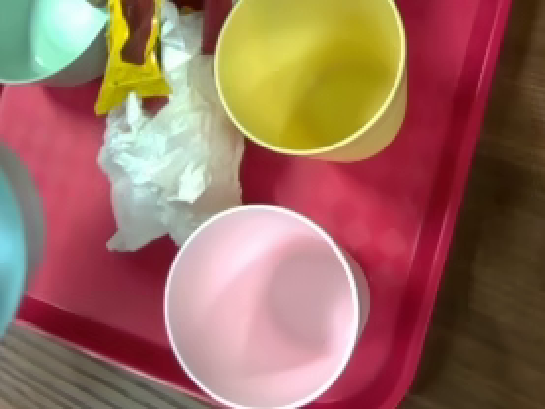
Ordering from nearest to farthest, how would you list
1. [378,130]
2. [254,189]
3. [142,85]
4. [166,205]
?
[378,130]
[142,85]
[166,205]
[254,189]

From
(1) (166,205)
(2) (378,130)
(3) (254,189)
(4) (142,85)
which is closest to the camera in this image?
(2) (378,130)

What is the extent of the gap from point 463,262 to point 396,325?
4.3 cm

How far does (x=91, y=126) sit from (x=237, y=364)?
178 mm

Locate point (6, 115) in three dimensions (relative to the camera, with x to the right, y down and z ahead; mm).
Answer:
(-165, -56, 394)

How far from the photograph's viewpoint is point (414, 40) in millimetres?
313

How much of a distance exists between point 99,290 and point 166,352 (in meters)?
0.054

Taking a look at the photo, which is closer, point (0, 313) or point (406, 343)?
point (0, 313)

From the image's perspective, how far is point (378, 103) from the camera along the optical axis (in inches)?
12.20

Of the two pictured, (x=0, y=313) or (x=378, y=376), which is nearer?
(x=0, y=313)

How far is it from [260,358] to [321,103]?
12.6 cm

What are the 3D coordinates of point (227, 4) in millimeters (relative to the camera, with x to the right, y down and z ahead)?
(-18, -82, 256)

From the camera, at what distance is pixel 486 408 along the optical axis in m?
0.290

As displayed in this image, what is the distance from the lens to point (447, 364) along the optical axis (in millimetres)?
297

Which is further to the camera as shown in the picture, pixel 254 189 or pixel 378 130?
pixel 254 189

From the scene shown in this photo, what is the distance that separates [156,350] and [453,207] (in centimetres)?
17.0

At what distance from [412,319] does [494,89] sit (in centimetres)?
11.5

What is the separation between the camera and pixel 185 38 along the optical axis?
0.895 feet

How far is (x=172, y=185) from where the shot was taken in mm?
300

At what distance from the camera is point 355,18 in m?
0.268

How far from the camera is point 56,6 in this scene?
387 millimetres

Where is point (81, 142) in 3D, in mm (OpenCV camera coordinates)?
(-112, -37, 373)

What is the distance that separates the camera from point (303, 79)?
1.003 ft
